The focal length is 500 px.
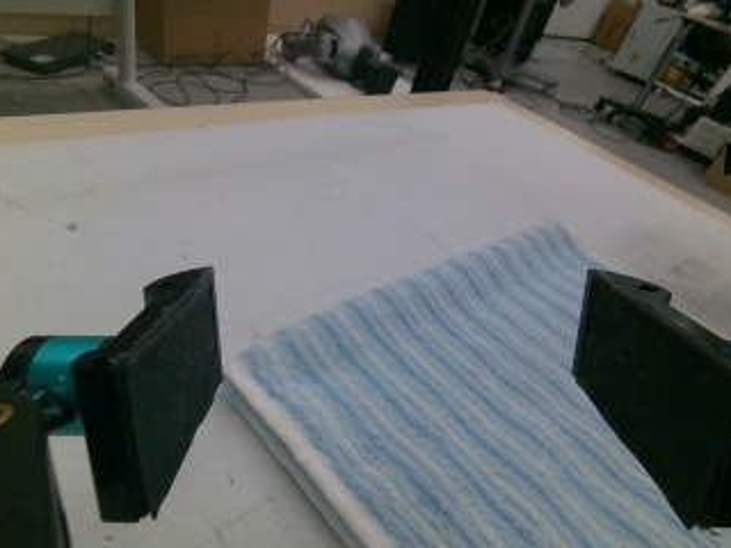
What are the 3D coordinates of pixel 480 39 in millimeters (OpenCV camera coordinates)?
(777, -1582, 3362)

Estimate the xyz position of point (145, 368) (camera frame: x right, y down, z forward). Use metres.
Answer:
(-0.030, 0.013, 0.067)

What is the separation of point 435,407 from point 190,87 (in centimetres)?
213.6

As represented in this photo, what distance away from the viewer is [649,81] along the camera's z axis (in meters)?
3.41

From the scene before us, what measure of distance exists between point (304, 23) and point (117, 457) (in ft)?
9.36

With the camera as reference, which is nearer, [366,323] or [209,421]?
[209,421]

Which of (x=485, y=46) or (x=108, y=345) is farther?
(x=485, y=46)

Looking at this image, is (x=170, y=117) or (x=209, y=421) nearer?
(x=209, y=421)

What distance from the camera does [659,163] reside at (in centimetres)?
277.9

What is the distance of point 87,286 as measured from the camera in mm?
218

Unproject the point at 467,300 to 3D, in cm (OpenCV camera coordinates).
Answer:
(5.6, 1.5, 27.9)

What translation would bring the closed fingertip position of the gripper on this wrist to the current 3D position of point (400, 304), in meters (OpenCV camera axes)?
(0.012, 0.009, 0.147)

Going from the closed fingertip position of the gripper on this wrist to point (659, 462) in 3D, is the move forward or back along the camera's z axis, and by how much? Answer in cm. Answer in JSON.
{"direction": "back", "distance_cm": 3.8}

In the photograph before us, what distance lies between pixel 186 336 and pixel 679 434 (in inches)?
3.00

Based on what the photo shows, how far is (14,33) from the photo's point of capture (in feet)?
6.41

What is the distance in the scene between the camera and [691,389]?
7.1cm

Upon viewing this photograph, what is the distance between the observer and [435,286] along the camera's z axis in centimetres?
27.6

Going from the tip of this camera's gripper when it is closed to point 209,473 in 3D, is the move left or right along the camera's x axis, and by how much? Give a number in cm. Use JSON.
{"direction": "left", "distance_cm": 5.9}

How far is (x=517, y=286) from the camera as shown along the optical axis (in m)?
0.30

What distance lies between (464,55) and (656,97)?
56.46 inches

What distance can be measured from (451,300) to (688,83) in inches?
158.70

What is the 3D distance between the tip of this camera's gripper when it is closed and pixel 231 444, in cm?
10.0

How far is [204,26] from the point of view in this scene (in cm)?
219.9

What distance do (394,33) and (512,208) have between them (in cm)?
288.8

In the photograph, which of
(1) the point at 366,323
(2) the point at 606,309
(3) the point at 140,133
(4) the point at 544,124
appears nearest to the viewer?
(2) the point at 606,309

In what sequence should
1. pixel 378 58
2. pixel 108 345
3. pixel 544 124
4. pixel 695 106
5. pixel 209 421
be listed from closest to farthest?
pixel 108 345
pixel 209 421
pixel 544 124
pixel 378 58
pixel 695 106

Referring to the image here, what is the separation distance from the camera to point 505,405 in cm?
22.8
